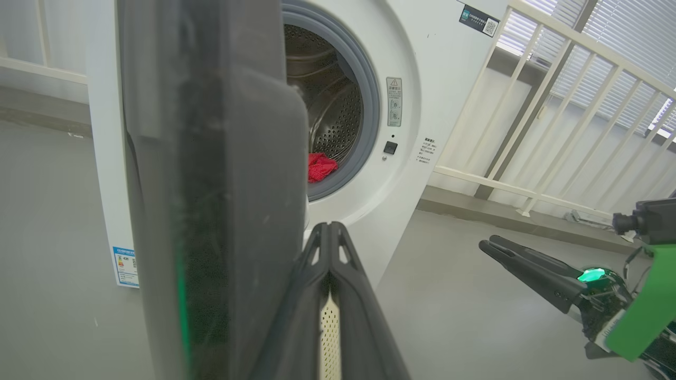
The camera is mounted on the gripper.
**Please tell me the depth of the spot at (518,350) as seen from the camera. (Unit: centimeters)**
From where the picture was taken, the spot at (518,350) is about 83.1 centimeters away.

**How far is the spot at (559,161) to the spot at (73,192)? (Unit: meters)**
As the crow flies, the spot at (559,161) to the spot at (73,192) is 2.196 meters.

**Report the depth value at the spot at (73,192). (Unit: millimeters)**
In this image, the depth of the spot at (73,192) is roughly 734 millimeters.

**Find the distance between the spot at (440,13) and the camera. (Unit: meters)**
Along the camera's viewing axis, the spot at (440,13) is 0.367 meters out.

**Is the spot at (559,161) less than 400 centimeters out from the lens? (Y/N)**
Y.

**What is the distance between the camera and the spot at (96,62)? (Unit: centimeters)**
Measured from the camera, the spot at (96,62) is 34.1 centimeters away.

